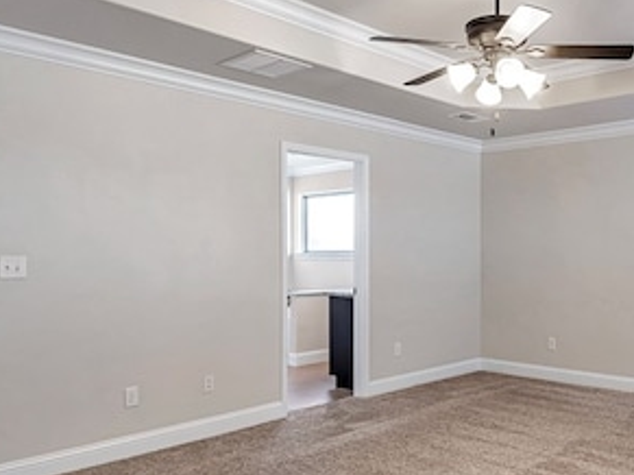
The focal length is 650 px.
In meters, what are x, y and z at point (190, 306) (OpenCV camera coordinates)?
(-0.82, 0.47, 4.74)

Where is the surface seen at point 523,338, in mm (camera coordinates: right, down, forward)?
(2086, 1026, 6243)

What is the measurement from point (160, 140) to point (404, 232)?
2.39 metres

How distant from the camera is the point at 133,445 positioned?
442cm

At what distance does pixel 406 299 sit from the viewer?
606 cm

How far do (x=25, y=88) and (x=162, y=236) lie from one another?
115 cm

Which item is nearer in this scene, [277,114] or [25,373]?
[25,373]

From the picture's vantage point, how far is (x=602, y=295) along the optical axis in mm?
5572

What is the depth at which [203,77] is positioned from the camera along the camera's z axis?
468 cm

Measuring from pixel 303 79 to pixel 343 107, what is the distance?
2.89ft

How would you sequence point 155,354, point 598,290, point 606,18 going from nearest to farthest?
point 606,18
point 155,354
point 598,290

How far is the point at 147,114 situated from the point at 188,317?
137cm

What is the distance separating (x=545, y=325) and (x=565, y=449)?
225 cm

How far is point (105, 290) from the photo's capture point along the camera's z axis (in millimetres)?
4375

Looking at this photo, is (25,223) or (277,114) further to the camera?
(277,114)

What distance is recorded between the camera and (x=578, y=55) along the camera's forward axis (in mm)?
2965

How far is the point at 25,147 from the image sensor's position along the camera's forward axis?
162 inches

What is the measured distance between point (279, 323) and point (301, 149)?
54.3 inches

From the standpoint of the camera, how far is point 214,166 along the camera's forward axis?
4.85 m

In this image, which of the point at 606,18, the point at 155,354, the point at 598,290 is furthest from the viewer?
the point at 598,290

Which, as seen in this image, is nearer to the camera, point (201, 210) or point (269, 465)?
point (269, 465)

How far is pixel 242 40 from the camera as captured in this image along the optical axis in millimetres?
3871

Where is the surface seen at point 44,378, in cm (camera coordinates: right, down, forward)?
(-150, 81, 414)
